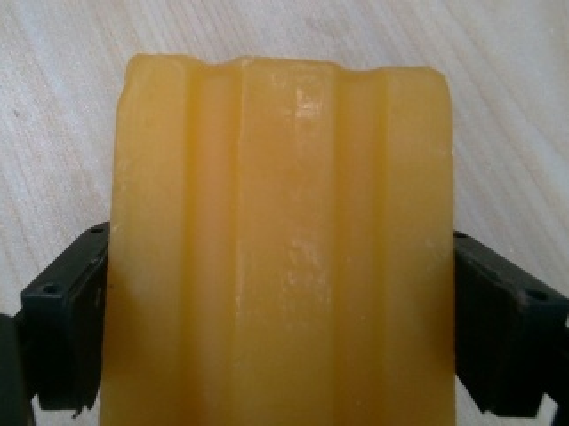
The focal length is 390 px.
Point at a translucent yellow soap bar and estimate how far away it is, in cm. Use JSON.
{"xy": [278, 325], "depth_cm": 7.2}
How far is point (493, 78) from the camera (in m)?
0.114
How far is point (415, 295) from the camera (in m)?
0.074
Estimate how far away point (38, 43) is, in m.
0.108
